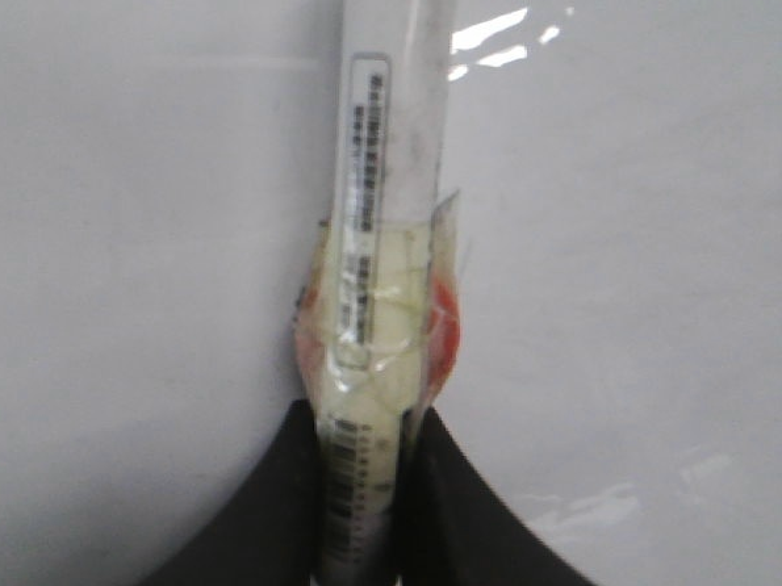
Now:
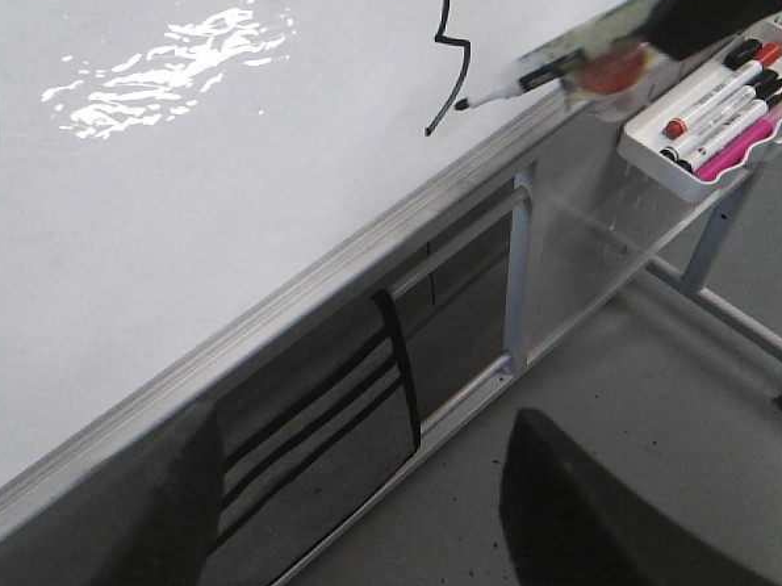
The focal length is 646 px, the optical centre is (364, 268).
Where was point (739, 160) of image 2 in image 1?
out of view
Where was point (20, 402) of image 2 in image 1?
out of view
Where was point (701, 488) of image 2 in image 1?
out of view
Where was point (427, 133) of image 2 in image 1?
out of view
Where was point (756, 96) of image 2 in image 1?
out of view
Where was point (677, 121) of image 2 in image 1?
out of view
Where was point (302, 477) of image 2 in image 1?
out of view
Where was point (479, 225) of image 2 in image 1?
out of view
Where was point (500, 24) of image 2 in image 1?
out of view
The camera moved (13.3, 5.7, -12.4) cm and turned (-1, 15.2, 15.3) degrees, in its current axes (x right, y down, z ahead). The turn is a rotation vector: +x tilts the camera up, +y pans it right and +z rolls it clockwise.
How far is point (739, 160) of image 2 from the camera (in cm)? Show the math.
Same point in image 1: out of view, so can't triangulate
Depth: about 51.3 cm
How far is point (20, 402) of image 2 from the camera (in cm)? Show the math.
Same point in image 1: out of view, so can't triangulate
Depth: about 26.9 cm
